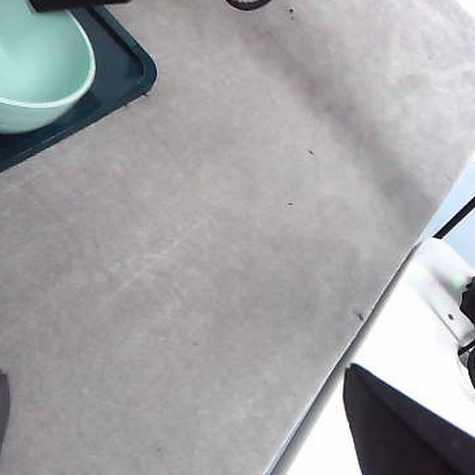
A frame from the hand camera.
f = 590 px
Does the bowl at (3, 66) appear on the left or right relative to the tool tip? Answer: left
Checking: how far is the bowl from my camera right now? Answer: approximately 42.1 cm
